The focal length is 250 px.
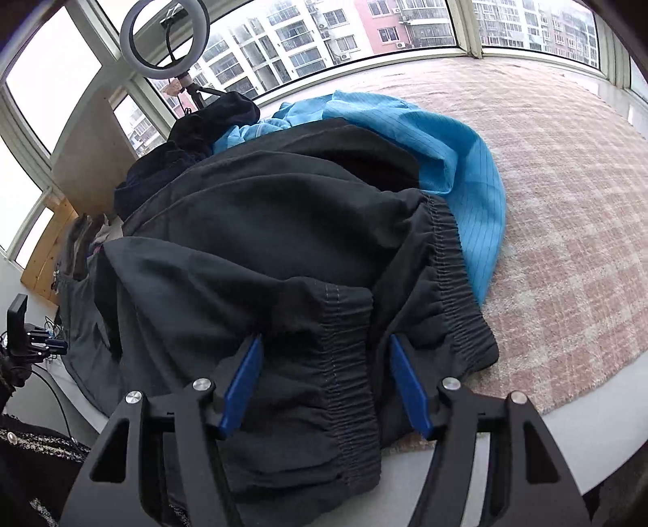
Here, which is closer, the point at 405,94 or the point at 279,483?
the point at 279,483

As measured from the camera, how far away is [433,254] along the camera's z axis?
0.123 meters

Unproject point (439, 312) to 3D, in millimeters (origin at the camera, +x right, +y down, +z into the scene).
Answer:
(58, 21, 116)

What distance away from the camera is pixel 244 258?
0.125 metres

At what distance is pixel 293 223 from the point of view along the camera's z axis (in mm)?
130

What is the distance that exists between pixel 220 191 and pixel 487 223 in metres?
0.181

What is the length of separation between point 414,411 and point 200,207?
5.80 inches

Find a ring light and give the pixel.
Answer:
[164,38]

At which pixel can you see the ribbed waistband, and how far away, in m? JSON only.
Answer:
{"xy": [458, 283], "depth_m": 0.121}

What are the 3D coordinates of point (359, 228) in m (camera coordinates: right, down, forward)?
(0.017, -0.022, 0.124)

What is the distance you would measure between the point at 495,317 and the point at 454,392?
0.318ft

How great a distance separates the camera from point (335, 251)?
128 mm

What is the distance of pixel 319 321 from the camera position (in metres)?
0.110

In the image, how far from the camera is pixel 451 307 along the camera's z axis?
11.7 centimetres

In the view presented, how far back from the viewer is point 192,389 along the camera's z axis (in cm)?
7.0

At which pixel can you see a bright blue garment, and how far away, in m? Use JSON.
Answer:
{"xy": [458, 162], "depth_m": 0.183}

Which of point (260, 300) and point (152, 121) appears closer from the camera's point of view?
point (260, 300)

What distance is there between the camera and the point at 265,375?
0.113 metres

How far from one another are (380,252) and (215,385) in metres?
0.097

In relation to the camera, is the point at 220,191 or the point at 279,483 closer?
the point at 279,483

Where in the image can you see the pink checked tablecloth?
(567, 223)
